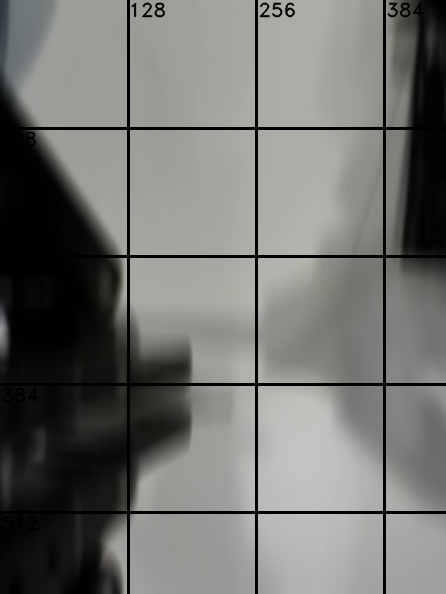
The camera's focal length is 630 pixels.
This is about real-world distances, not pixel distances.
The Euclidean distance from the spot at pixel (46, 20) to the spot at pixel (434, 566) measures 25.0 cm.
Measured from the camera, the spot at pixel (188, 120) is 22.4 cm away.
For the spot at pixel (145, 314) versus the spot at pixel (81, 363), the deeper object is the spot at pixel (145, 314).
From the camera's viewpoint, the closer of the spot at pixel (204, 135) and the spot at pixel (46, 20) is the spot at pixel (204, 135).
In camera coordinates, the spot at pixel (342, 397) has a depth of 19.4 cm.
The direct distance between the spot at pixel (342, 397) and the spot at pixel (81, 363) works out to 10.6 cm.
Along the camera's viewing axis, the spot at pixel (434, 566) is 17.9 cm out.
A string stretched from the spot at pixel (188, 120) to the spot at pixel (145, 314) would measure 7.3 cm.
